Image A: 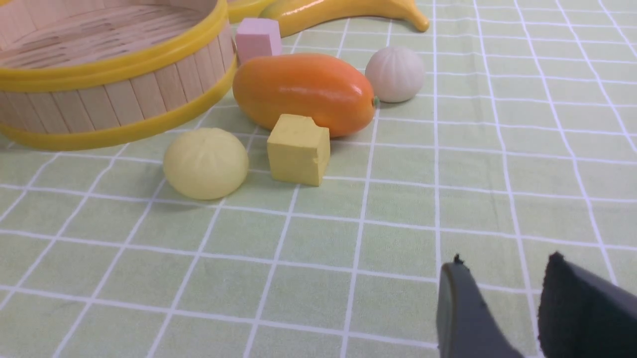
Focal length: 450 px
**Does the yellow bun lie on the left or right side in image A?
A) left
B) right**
A

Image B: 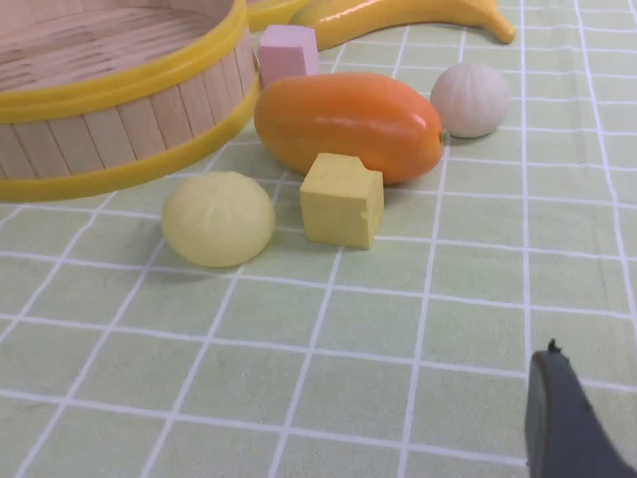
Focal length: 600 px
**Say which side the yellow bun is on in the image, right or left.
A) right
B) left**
B

